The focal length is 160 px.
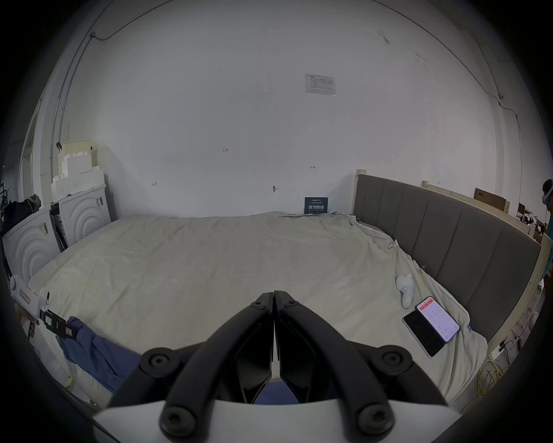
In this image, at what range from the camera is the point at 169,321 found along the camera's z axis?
0.317 meters

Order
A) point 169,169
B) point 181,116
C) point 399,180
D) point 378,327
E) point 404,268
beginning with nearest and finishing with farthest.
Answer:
point 378,327
point 404,268
point 181,116
point 169,169
point 399,180

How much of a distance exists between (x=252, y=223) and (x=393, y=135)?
4.326 ft

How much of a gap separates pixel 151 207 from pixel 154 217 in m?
0.100

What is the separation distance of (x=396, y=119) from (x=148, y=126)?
6.731 ft

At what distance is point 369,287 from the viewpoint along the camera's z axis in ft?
1.423

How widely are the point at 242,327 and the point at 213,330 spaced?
1.175 feet

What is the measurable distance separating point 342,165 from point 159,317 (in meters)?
1.300

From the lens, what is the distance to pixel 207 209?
117.1 centimetres

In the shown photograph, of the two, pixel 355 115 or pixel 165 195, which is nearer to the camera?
pixel 355 115

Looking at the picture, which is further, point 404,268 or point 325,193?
point 325,193

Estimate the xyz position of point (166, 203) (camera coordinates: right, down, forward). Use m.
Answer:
(-0.906, -0.150, 1.140)

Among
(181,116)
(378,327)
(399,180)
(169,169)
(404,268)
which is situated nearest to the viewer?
(378,327)

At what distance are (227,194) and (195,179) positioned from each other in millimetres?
281

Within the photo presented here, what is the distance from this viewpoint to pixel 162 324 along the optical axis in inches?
11.90

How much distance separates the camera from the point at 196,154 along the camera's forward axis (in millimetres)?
1030

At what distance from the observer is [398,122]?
37.74 inches

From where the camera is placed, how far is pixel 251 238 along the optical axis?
30.24 inches

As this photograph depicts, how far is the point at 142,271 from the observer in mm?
472

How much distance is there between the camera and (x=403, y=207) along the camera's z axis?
22.72 inches

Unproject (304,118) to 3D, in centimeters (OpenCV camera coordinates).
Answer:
(19.0, -71.2, 97.7)

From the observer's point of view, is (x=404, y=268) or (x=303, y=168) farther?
(x=303, y=168)

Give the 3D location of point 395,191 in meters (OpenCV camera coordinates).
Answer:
(0.565, -0.148, 0.643)
